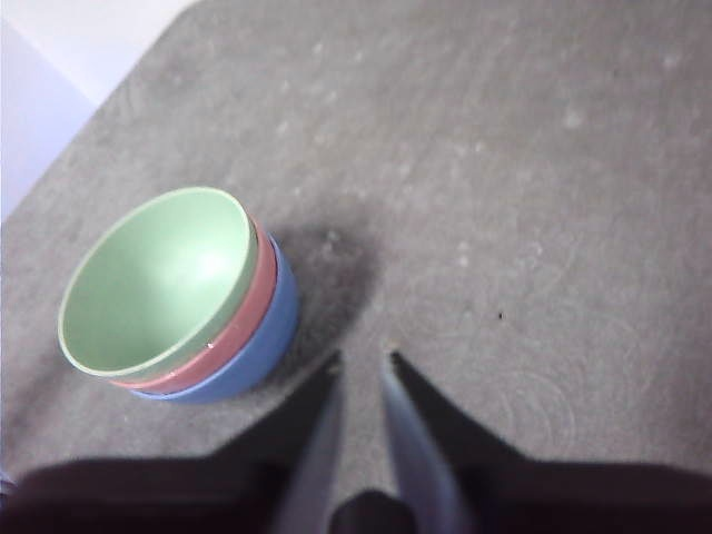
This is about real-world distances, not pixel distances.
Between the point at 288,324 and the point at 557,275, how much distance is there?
7.40 inches

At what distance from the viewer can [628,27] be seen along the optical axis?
1.432 feet

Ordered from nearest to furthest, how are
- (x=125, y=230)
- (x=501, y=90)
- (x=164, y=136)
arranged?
1. (x=125, y=230)
2. (x=501, y=90)
3. (x=164, y=136)

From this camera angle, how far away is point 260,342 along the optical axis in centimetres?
32.4

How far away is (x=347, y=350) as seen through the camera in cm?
37.6

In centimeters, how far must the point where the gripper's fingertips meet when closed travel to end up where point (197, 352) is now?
18.9

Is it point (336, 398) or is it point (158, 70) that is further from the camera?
point (158, 70)

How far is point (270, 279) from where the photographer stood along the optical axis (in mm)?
332

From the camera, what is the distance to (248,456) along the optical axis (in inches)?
3.11

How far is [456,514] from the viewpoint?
71 millimetres

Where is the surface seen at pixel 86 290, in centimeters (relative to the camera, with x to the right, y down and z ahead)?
(-20.4, 1.9, 36.9)

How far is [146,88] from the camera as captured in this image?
2.615ft

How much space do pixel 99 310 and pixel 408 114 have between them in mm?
326

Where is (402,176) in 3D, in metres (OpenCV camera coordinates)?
(0.034, -0.081, 0.453)

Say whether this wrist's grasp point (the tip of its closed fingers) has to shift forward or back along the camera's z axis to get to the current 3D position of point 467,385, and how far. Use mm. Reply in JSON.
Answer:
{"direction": "forward", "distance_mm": 191}

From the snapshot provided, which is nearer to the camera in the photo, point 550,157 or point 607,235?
point 607,235

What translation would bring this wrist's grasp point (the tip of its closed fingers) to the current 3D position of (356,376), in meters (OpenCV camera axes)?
(-0.006, 0.054, 0.229)

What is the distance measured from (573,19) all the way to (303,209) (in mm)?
310

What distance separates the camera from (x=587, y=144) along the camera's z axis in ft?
1.27

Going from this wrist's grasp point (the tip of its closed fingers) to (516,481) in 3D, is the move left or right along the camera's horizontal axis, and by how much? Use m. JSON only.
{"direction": "right", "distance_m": 0.017}

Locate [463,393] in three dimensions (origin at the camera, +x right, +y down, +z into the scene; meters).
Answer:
(0.063, 0.082, 0.324)

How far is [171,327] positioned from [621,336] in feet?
1.08

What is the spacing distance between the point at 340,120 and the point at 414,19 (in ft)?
0.53

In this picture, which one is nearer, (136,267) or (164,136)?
(136,267)

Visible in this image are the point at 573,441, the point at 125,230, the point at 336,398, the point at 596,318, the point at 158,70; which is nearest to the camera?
the point at 336,398

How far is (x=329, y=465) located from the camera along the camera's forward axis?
0.355ft

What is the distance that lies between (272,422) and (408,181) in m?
0.37
